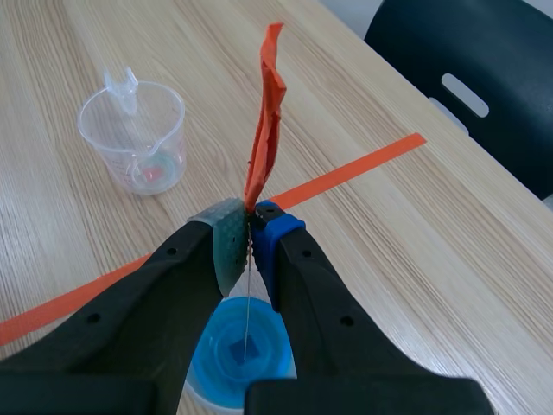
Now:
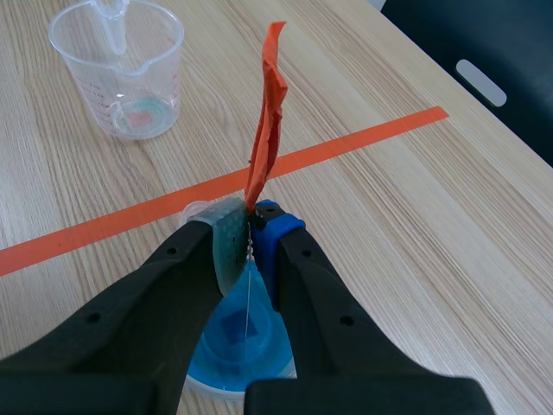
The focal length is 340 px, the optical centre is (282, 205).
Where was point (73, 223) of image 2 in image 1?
[107, 271]
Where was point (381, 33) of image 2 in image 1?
[364, 63]
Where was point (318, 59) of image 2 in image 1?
[305, 97]
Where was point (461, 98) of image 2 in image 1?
[439, 122]
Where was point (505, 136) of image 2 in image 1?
[479, 156]
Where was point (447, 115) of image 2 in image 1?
[424, 141]
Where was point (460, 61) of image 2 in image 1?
[444, 75]
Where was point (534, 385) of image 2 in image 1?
[493, 384]
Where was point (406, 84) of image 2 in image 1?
[387, 113]
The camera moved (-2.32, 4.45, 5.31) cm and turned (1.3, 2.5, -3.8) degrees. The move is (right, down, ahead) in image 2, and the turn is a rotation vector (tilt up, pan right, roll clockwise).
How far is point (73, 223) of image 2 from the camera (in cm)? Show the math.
In image 1: (107, 271)
Lens distortion: small
With the camera's turn undone = (107, 271) rotated by (-1.3, -2.5, 3.8) degrees = (83, 268)
Disparity in y = 268 - 223 = 45 px
Pixels from centre = 268 - 205 = 63 px
Depth = (focal length * move down - pixels from centre * move ahead) / disparity = (340 * 4.45 - 63 * 5.31) / 45 = (1513 - 334.53) / 45 = 1178.47 / 45 = 26.2 cm
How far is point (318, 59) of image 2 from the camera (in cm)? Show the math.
In image 1: (305, 97)
Lens distortion: small
With the camera's turn undone = (305, 97) rotated by (-1.3, -2.5, 3.8) degrees = (297, 107)
Disparity in y = 107 - 59 = 48 px
Pixels from centre = 107 - 205 = -98 px
Depth = (focal length * move down - pixels from centre * move ahead) / disparity = (340 * 4.45 - (-98) * 5.31) / 48 = (1513 - (-520.38)) / 48 = 2033.38 / 48 = 42.4 cm
